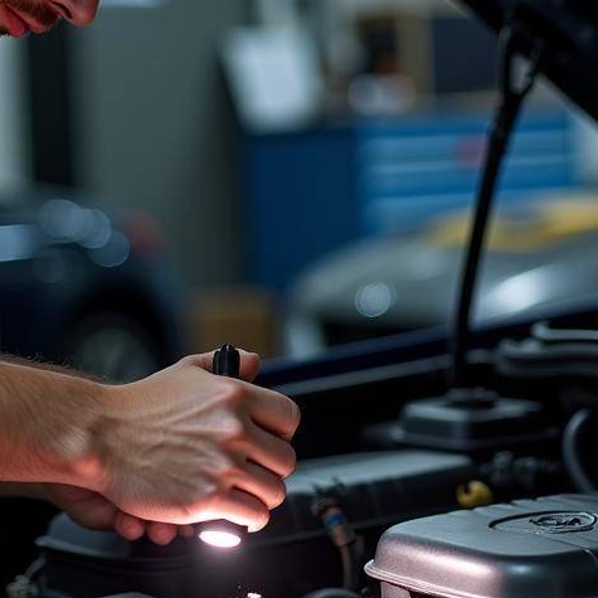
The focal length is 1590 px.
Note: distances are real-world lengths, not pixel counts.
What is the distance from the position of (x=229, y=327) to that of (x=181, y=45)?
7.65ft

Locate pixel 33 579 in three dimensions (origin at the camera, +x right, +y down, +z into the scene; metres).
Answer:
(-0.30, 0.31, 1.79)

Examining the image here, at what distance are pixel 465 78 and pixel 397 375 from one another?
24.0 feet

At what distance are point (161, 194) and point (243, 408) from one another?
740 centimetres

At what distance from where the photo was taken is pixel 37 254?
5.19 metres

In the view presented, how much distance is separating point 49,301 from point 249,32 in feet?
14.0

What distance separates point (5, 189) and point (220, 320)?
1490 mm

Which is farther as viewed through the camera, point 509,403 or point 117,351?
point 117,351

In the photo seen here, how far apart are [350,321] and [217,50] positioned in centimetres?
466

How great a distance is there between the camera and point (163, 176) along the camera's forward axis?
876 cm

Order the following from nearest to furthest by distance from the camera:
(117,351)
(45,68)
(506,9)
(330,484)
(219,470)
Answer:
(219,470) → (330,484) → (506,9) → (117,351) → (45,68)

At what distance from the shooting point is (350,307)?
181 inches

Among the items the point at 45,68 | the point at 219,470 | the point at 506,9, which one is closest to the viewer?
the point at 219,470

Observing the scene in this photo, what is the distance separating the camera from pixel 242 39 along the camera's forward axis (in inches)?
353

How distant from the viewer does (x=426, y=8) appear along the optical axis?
31.0 ft

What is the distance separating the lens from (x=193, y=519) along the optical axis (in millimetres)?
1444

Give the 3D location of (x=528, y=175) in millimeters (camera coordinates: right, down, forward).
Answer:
(1255, -678, 8809)

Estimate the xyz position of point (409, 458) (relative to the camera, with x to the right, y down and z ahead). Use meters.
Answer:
(0.13, 0.19, 1.89)

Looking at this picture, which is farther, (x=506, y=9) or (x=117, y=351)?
(x=117, y=351)

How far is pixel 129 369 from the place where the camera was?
18.3ft

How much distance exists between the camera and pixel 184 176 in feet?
29.0

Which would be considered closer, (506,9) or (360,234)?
(506,9)

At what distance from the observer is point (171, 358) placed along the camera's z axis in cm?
580
